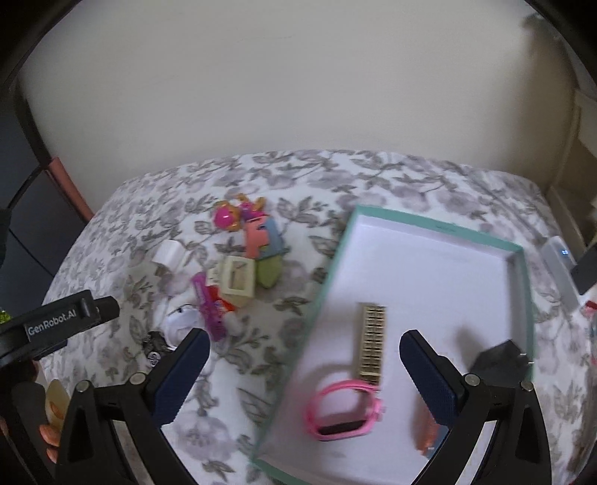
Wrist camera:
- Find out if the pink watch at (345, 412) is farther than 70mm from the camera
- yes
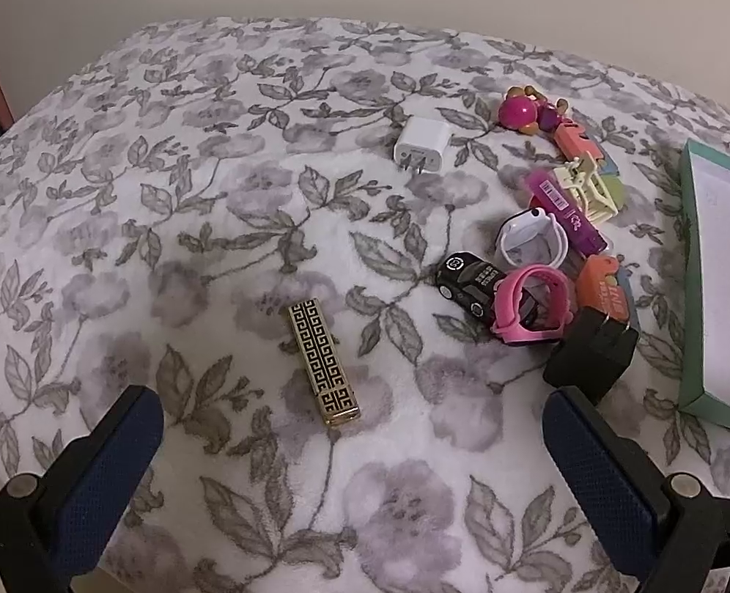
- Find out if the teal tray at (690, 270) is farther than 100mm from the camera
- yes
